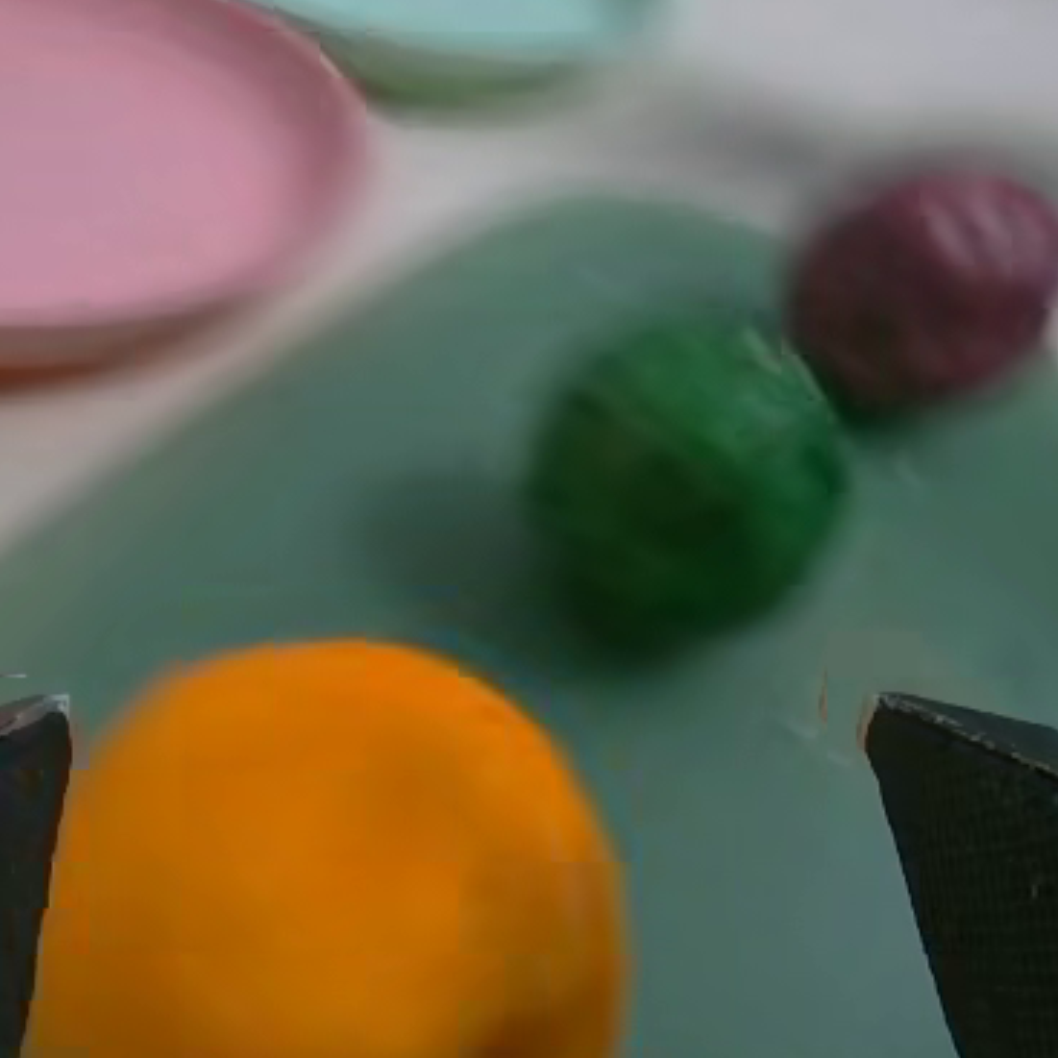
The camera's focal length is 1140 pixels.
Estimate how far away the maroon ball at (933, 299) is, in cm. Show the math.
Physical span ≈ 4.8 cm
Endpoints: (898, 184), (962, 390)
Span in the image = √((962 - 898)² + (390 - 184)²) = 216 px
Distance from the camera = focal length × physical span / span in the image = 1140 × 4.8 / 216 = 25.3 cm
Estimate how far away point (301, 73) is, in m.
0.322
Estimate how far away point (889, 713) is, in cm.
9.8
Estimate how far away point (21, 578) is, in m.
0.208
